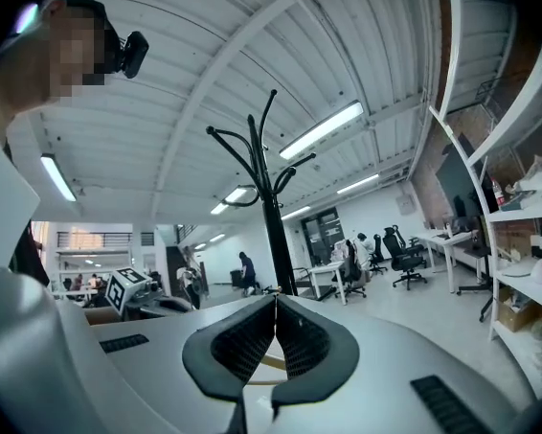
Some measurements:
### Is distance camera to the rack seen at [272, 213] smaller than 0.5 ft? Write 1 for yes and 0 for no.
0

### How far away does the surface at [249, 257] sit from the point where this was shot?
Maybe 15.0 ft.

### Is the surface at [374, 112] nearer the camera than the surface at [305, 96] is? Write 1 for yes and 0 for no.
0

### Could you estimate how far the surface at [325, 285] is from the camera?
I'd say 10.2 ft.

### is the surface at [157, 214] nearer to camera compared to the surface at [140, 245]
Write 1 for yes and 0 for no.
0

### Estimate depth: the surface at [343, 171].
Roughly 11.5 ft.

### Taking depth into account, what's the distance between the surface at [325, 285] and the rack seen at [272, 213]?
They're about 11.2 ft apart.

### Using depth, how far is the surface at [343, 171] from the surface at [249, 257]?
About 12.4 ft, straight-line.

